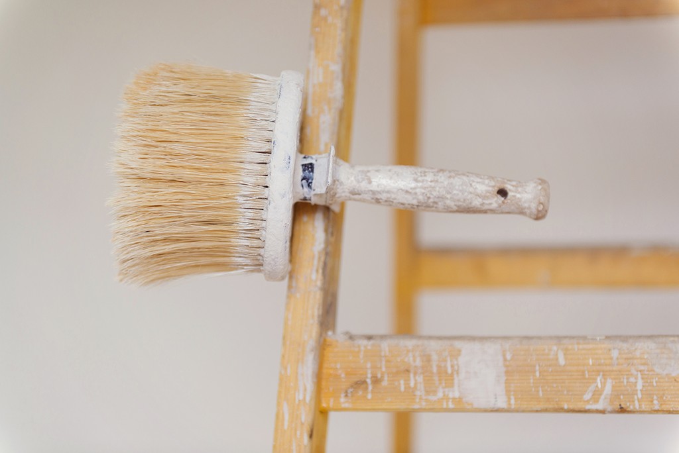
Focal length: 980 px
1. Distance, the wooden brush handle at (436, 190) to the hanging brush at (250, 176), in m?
0.108
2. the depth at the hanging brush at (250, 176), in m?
0.561
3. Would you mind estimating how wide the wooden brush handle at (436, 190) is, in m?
0.024
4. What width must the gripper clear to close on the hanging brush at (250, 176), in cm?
11.1
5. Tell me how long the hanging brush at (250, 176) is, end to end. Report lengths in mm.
251
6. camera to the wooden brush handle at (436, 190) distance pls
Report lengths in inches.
22.3
